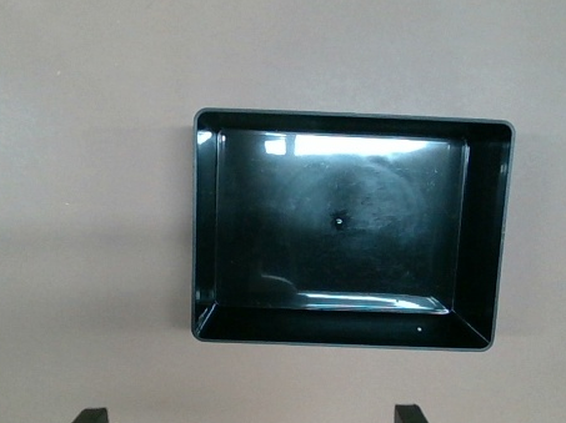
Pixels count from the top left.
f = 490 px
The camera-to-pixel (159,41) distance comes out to 22.8 inches.
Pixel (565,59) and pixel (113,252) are 23.4 inches apart.
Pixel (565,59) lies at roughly 22.8 inches from the camera.
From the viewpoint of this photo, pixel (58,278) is 23.7 inches away.
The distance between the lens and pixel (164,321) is 23.9 inches.
